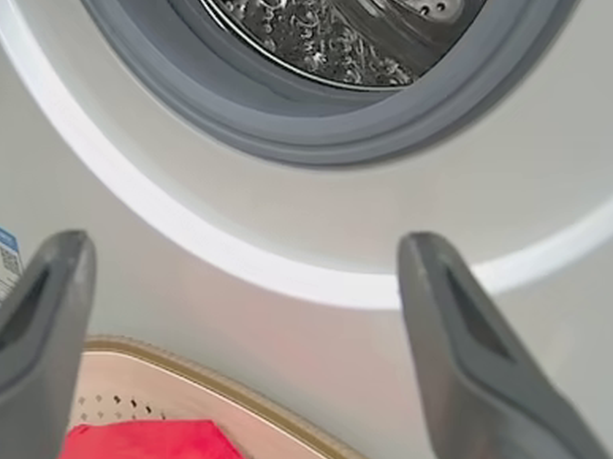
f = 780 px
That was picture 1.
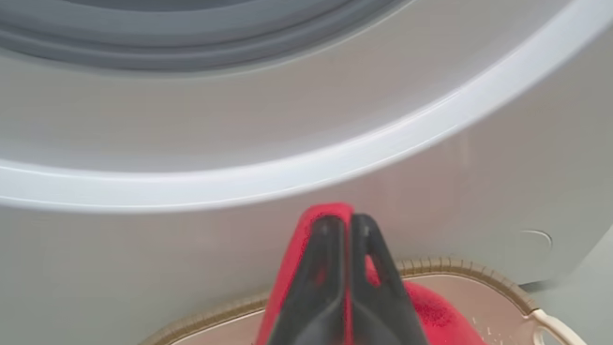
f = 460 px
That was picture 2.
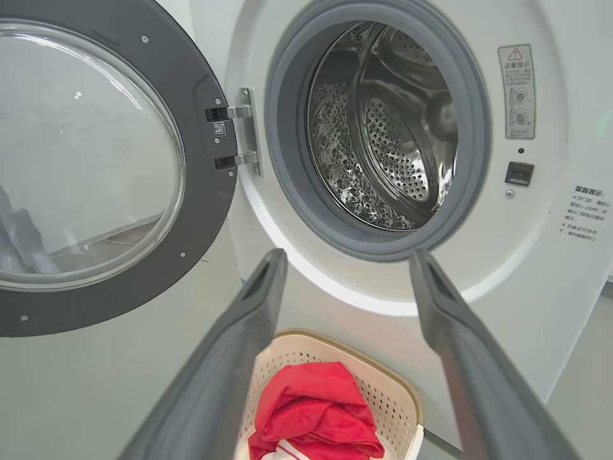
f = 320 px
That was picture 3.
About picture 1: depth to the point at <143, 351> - 51.1 cm
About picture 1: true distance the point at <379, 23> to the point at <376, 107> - 38.6 cm
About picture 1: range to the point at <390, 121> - 35.8 cm
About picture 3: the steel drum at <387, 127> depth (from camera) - 71.6 cm
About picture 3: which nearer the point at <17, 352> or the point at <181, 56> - the point at <181, 56>
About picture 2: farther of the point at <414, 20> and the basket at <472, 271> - the basket at <472, 271>
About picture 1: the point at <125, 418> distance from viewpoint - 50.0 cm
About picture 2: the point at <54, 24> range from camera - 18.1 cm
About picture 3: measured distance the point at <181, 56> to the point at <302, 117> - 17.4 cm
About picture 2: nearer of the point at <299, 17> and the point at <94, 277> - the point at <299, 17>
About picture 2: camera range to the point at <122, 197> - 23.7 cm
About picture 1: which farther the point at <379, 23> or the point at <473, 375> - the point at <379, 23>
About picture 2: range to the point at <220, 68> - 20.4 cm
